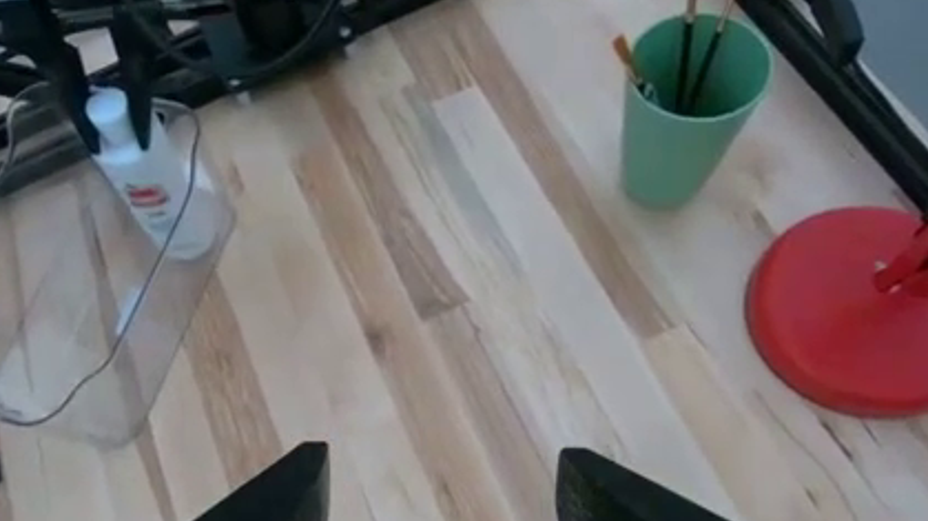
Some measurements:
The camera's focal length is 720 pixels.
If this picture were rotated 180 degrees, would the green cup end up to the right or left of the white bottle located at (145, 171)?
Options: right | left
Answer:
left
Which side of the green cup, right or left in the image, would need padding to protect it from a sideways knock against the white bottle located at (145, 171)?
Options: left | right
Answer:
left
